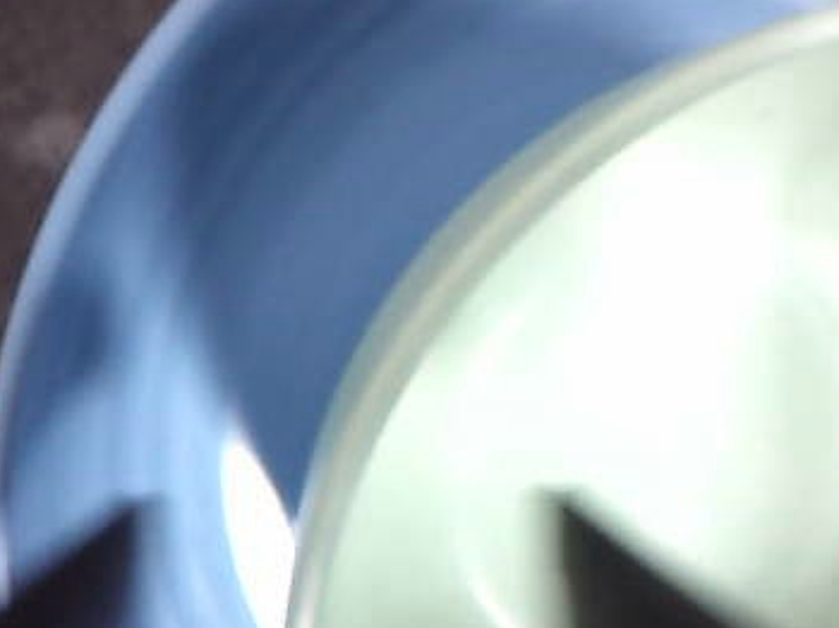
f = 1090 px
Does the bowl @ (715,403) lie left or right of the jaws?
right
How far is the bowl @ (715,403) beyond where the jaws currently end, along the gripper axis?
1.6 inches
